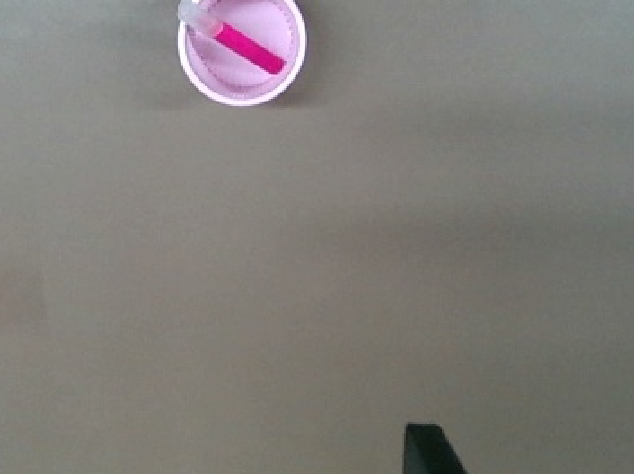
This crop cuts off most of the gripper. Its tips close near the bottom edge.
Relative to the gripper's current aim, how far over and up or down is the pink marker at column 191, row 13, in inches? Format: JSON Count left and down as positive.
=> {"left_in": 1.0, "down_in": -6.4}
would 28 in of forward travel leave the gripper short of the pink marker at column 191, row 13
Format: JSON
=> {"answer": false}
